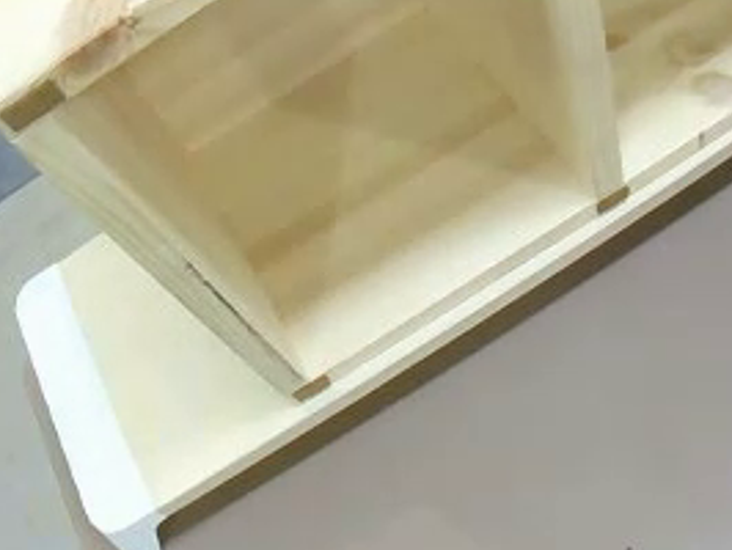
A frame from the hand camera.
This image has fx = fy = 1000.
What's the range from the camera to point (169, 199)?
around 41.6 cm
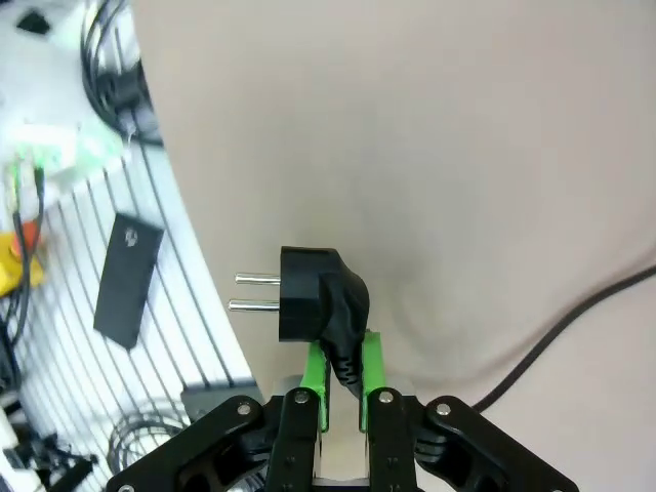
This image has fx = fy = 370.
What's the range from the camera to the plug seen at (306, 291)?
around 11.9 cm
